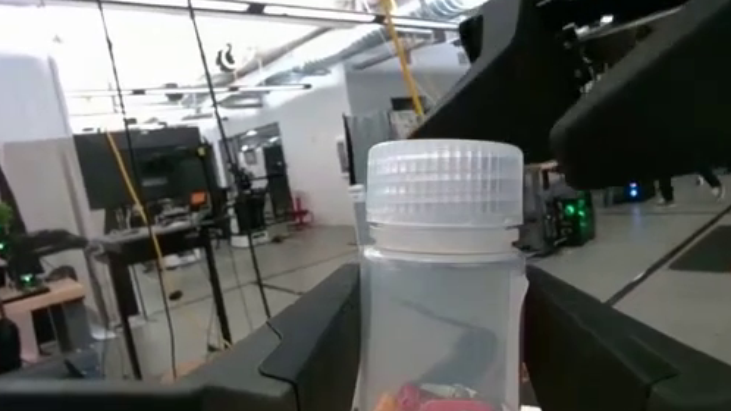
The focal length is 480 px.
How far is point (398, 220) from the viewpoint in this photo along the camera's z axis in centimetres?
9.3

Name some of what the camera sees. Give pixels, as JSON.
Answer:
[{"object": "clear-white medicine bottle", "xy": [444, 306]}]

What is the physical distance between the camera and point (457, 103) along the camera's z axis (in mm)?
138

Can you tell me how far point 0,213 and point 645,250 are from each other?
409.7 centimetres

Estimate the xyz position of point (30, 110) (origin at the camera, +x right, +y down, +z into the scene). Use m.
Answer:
(-2.263, -0.640, 3.326)

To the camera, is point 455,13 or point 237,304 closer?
point 237,304

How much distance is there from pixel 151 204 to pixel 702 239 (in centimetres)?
398.1

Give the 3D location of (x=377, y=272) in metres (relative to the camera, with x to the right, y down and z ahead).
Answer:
(0.003, 0.013, 0.094)

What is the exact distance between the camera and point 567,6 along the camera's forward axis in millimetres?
158

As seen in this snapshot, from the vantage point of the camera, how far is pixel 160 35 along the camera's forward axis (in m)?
4.631

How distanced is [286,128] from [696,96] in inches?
234.53

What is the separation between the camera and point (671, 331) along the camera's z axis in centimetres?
239.3

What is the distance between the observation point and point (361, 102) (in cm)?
578.2

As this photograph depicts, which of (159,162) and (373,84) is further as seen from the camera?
(373,84)

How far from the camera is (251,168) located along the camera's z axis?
5.735 m

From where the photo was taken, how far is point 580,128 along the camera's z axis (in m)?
0.079

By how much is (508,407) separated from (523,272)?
2.7 cm
